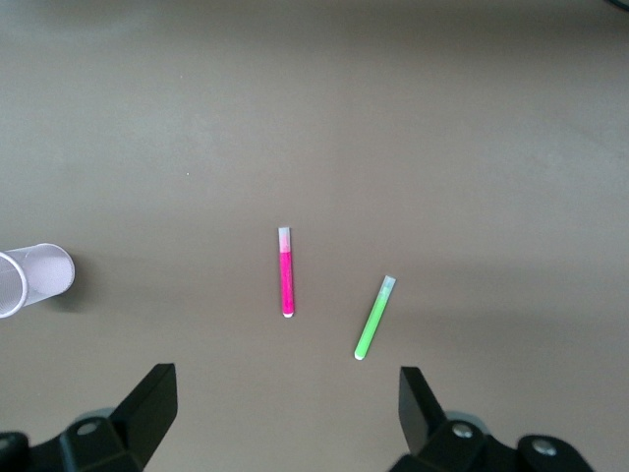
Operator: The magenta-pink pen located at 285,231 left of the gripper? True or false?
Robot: true
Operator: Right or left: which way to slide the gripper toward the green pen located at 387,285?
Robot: right
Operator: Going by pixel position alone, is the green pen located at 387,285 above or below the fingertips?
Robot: above
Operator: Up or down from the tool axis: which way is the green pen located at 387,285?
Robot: down
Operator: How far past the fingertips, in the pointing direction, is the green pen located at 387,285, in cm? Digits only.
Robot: 38
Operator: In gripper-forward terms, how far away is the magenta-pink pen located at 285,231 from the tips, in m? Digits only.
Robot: 0.39
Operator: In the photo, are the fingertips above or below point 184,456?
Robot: above
